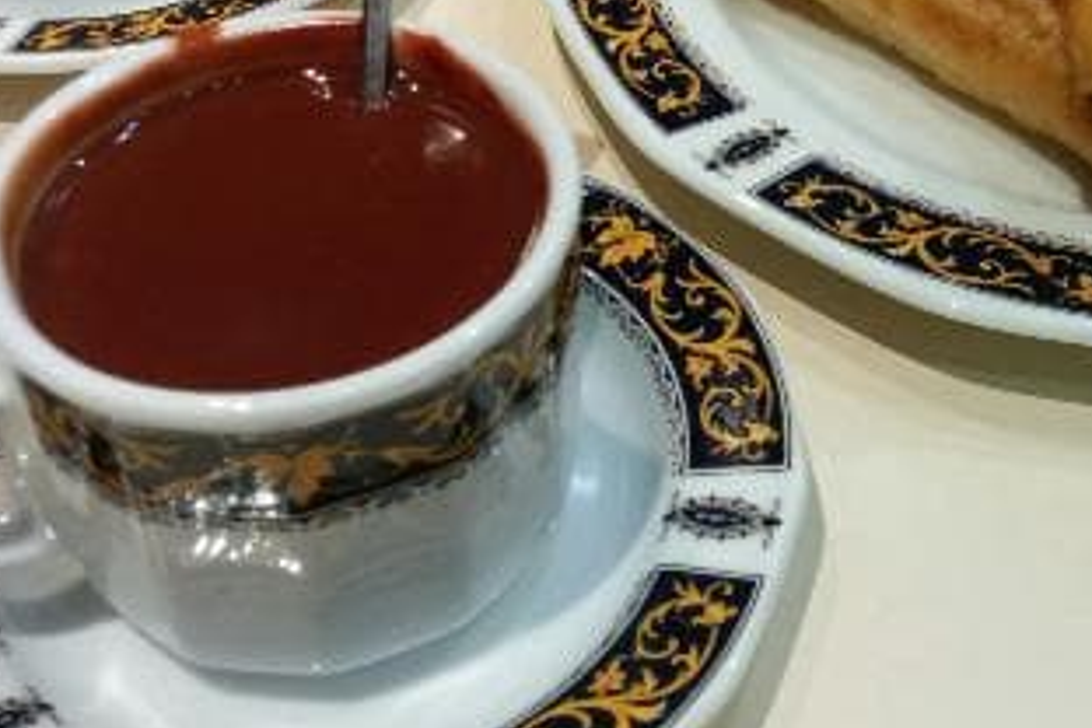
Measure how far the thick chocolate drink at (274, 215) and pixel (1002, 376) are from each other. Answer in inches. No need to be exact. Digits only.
5

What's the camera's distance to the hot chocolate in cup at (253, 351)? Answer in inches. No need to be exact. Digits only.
14

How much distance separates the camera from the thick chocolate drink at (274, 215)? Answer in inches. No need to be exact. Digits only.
15

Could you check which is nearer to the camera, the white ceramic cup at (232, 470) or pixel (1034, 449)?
white ceramic cup at (232, 470)

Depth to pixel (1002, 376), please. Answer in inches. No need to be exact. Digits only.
18

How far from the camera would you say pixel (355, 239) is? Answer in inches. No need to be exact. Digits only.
15

